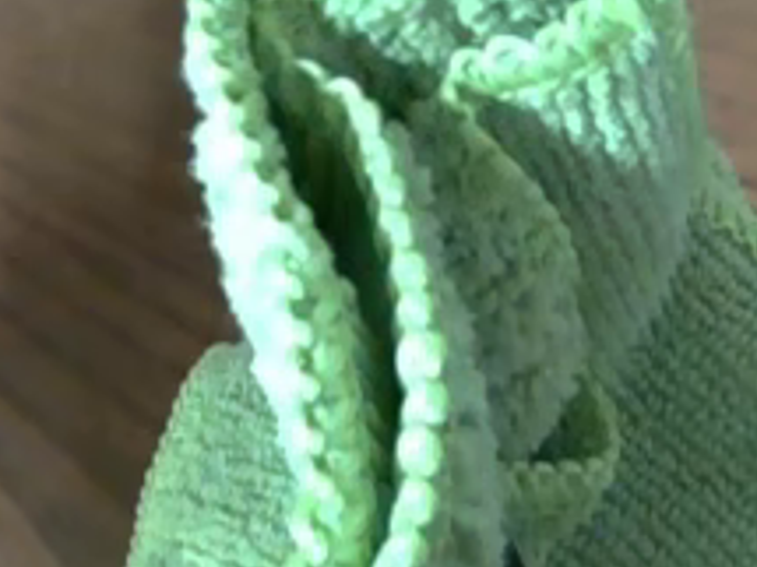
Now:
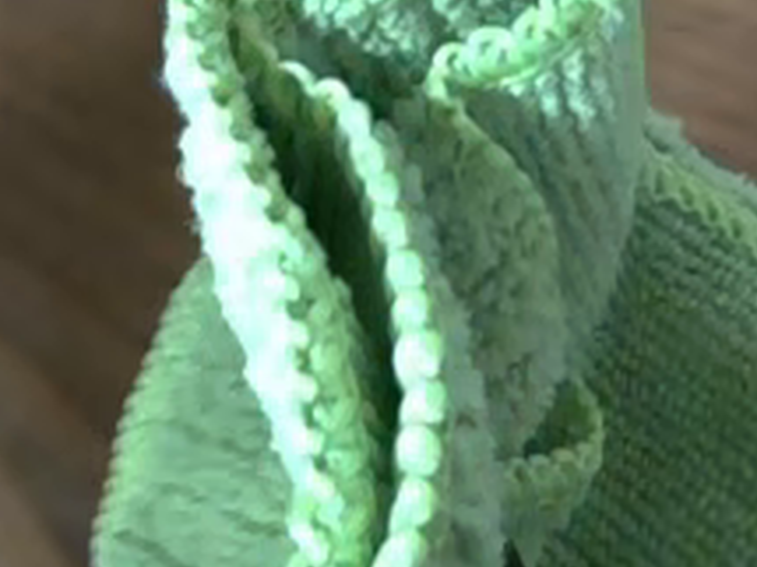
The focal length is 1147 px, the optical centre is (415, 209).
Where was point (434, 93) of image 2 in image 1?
moved
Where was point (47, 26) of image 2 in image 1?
[68, 151]
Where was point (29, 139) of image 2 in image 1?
[56, 250]
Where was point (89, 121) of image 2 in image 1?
[106, 234]
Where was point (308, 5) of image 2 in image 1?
moved
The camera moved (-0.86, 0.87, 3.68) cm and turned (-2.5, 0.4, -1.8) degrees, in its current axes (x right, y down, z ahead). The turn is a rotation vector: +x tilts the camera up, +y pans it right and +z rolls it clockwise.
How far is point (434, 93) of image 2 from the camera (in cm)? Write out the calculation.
Same point in image 1: it moved, so can't triangulate
Depth by eye ≈ 10.1 cm
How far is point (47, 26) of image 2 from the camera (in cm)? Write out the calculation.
Same point in image 1: (68, 151)
Lens distortion: small
Corrected for the turn = (68, 151) rotated by (2.5, -0.4, 1.8) degrees = (61, 89)
Shift in y = 89 − 26 = 63 px
Pixels from centre = 89 − 209 = -120 px
Depth = (focal length × move down − pixels from centre × move ahead) / shift = (1147 × 0.87 − (-120) × 3.68) / 63 = (997.89 − (-441.6)) / 63 = 1439.49 / 63 = 22.8 cm
